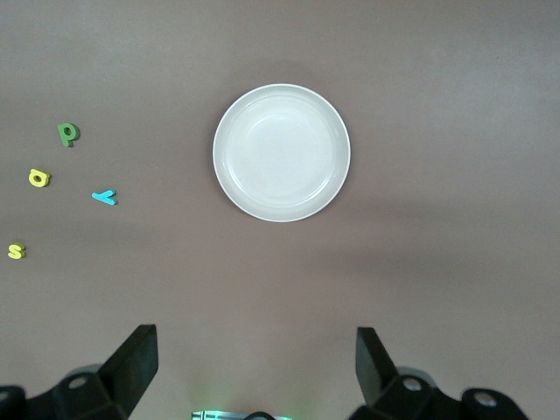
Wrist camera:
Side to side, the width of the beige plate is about 199 mm.
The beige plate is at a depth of 506 mm.
